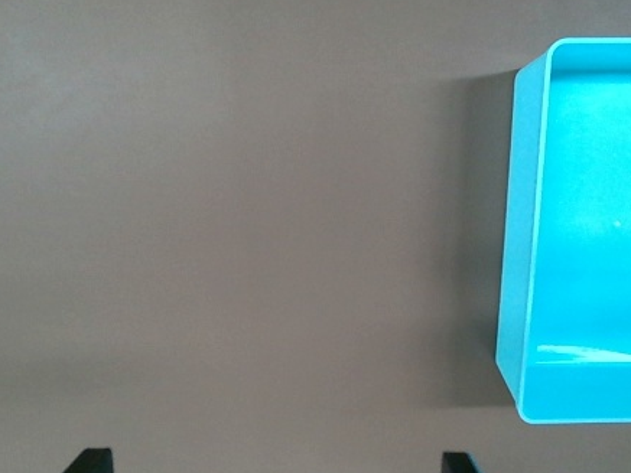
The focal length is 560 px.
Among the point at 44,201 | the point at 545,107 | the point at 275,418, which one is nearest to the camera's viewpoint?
the point at 545,107

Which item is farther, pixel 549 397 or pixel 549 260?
pixel 549 260

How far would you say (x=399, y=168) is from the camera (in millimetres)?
486

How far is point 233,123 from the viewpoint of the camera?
1.578 feet

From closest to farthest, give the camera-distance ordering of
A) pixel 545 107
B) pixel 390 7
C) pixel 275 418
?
pixel 545 107
pixel 390 7
pixel 275 418

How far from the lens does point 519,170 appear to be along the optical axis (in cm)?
46.1

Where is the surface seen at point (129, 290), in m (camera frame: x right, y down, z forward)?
(-0.170, 0.050, 0.510)

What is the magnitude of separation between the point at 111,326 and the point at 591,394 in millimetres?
431

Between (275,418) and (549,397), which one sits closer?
(549,397)

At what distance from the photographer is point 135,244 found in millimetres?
502

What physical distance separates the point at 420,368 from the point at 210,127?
29.0 cm

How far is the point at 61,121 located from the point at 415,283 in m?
0.339

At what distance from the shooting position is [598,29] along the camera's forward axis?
0.465 metres

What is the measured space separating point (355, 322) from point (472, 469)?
380 mm

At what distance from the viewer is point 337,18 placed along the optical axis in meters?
0.464

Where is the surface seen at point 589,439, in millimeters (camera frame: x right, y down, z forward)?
(268, 198, 533)

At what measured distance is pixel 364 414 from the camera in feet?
1.737

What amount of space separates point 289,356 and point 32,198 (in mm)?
271

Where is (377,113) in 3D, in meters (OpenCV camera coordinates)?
(0.053, -0.104, 0.477)

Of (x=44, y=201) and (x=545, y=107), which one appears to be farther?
(x=44, y=201)

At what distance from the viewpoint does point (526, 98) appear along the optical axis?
43.7cm

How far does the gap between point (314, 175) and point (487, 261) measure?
0.174 m

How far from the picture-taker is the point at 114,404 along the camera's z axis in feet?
1.743
